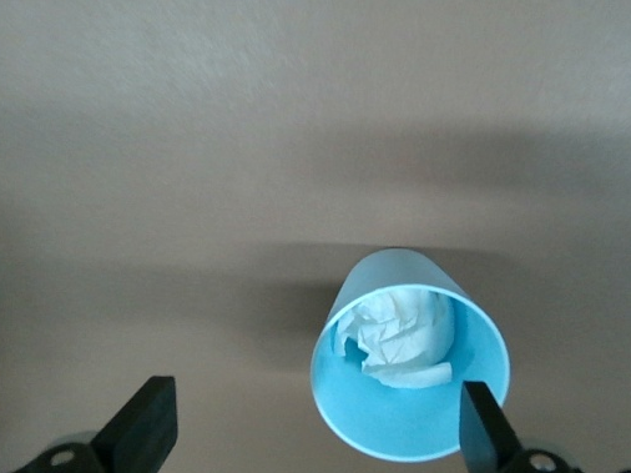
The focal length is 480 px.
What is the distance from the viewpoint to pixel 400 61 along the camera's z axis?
0.763ft

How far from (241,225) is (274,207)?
0.021 meters

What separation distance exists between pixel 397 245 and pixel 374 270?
0.038 meters

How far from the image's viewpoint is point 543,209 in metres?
0.246

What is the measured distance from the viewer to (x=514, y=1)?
0.723ft

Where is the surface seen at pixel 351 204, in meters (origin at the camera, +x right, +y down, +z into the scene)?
(0.019, -0.017, 0.254)

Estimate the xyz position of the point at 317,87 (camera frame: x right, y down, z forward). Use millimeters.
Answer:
(1, -74, 239)

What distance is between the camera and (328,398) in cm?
20.3

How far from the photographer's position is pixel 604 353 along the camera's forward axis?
264 millimetres

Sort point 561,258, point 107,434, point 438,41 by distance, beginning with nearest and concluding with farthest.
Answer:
point 107,434 < point 438,41 < point 561,258

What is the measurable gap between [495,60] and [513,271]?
0.362 ft

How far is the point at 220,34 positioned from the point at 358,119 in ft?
0.259

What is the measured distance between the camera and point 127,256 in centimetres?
27.2

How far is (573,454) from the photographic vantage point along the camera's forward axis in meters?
0.283

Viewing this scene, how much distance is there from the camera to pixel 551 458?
0.105 meters

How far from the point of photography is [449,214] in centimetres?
25.1

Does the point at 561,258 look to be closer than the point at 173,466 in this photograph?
Yes

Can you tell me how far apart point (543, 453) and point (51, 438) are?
302mm

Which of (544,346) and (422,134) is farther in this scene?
(544,346)

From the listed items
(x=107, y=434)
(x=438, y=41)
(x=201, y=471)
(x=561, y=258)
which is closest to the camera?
(x=107, y=434)

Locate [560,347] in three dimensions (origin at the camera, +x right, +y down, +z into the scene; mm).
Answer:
(139, 63, 265)

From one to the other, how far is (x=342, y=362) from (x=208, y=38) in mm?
171
